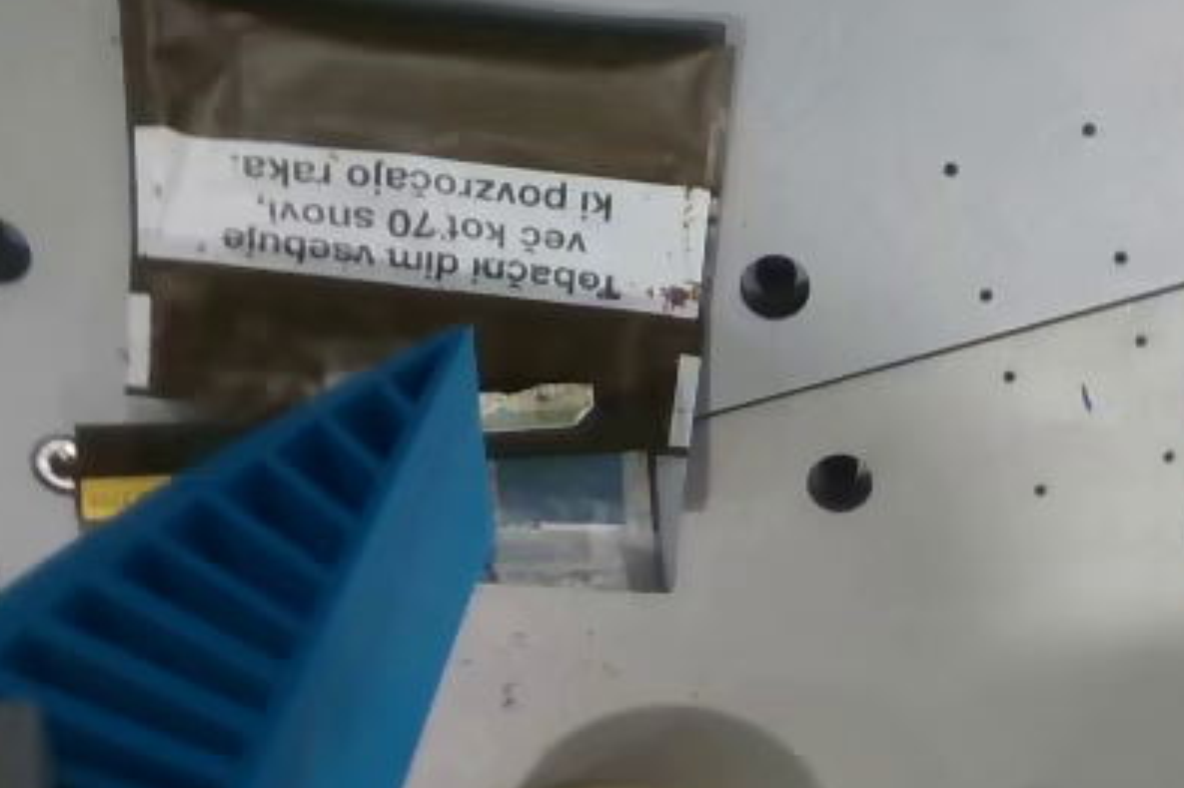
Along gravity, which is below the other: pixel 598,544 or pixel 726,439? Pixel 726,439.
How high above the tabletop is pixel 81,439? 21 mm.
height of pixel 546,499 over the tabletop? 32 mm.
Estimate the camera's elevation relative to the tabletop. 437 mm.
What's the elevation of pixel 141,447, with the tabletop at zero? 22 mm.
